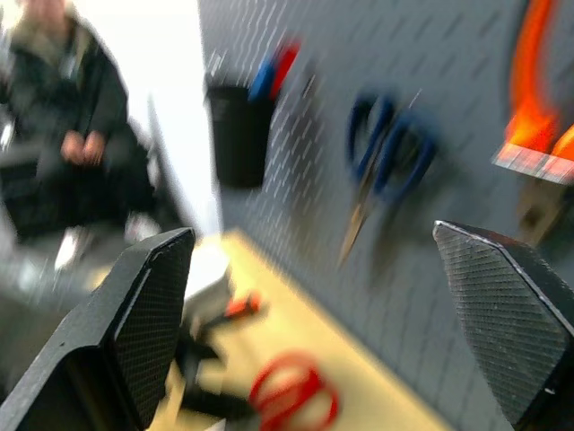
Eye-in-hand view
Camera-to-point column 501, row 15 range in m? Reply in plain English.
Looks like 0.215 metres.
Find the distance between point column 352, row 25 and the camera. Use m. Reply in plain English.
Estimated at 0.322 metres.
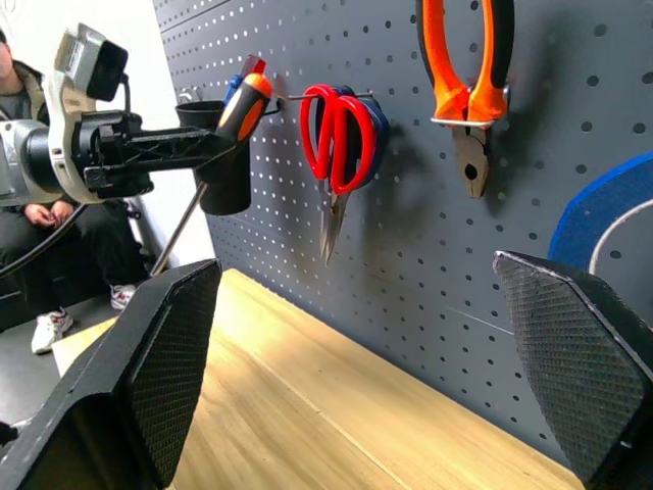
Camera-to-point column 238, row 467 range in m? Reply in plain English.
Looks like 0.367 metres.
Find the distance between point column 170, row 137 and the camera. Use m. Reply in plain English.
Estimated at 0.301 metres.
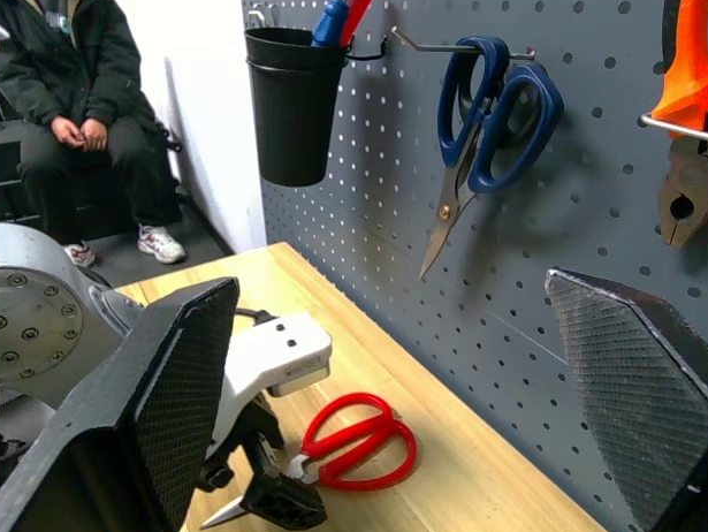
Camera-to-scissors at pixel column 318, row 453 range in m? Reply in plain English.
Looks like 0.369 metres.
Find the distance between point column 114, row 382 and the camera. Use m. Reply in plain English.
Estimated at 0.063 metres.
